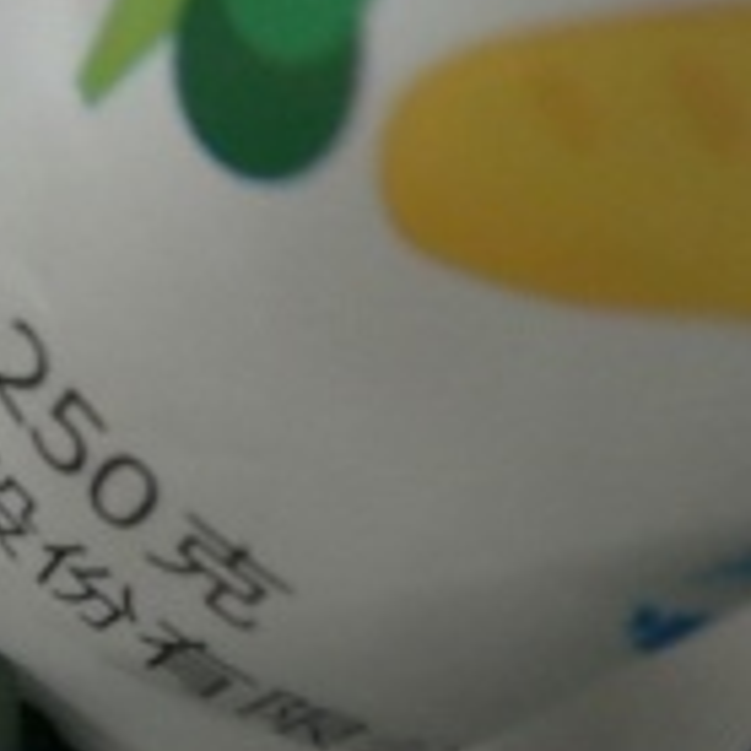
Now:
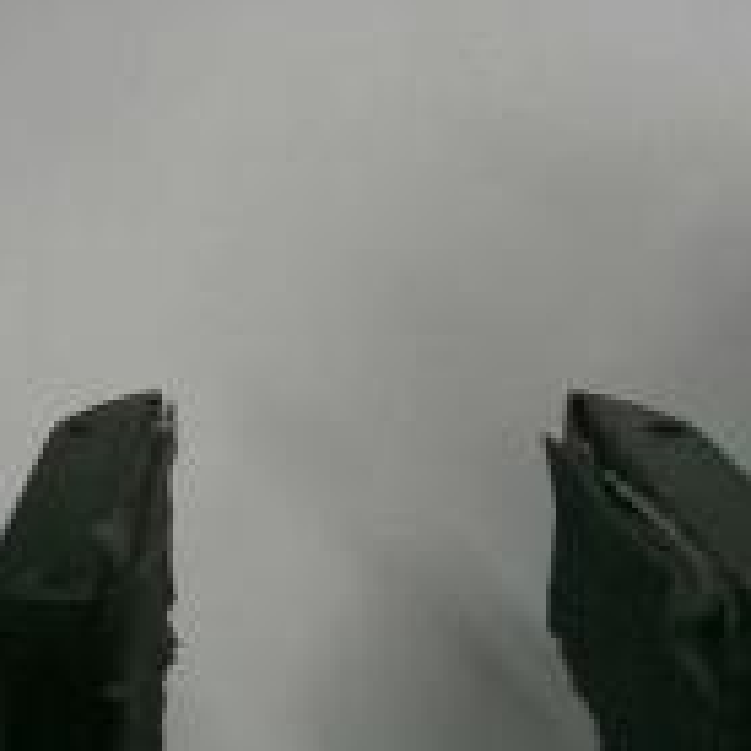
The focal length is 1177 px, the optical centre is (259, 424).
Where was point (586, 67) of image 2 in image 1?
out of view
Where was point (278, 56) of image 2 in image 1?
hidden
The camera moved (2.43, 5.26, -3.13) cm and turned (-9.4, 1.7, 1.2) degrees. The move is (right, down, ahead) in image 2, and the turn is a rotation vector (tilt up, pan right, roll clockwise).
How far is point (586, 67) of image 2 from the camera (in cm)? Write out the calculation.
Same point in image 1: out of view, so can't triangulate
Estimated depth ~ 17.1 cm
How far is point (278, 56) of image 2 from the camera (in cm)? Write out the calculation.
Same point in image 1: hidden, so can't triangulate
Estimated depth ~ 18.3 cm
